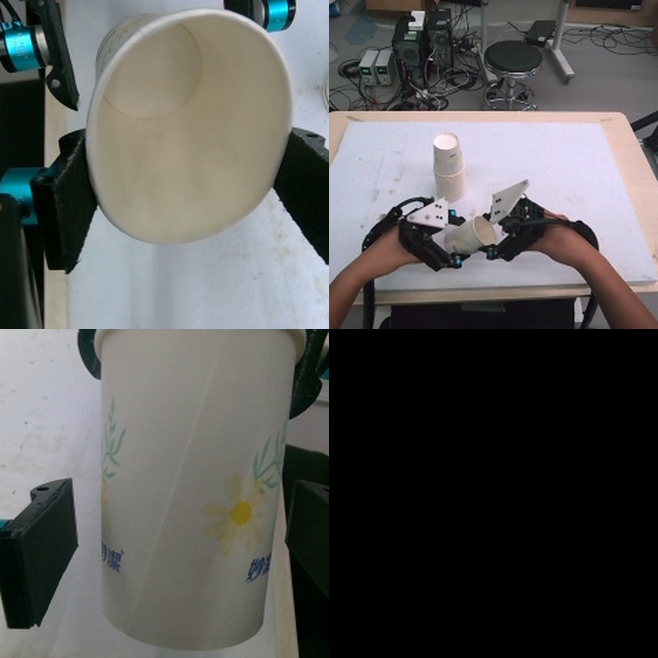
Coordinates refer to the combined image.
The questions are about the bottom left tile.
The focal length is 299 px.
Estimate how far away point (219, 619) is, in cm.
9.2
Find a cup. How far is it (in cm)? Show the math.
Pixel: (187, 499)
Edge pixels: (102, 489), (280, 489)
Size in pixels = 280 - 102 = 178 px
Actual size: about 5.4 cm
Depth = focal length * actual size / size in pixels = 299 * 5.4 / 178 = 9.1 cm
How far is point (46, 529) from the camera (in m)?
0.082
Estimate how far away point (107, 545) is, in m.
0.099
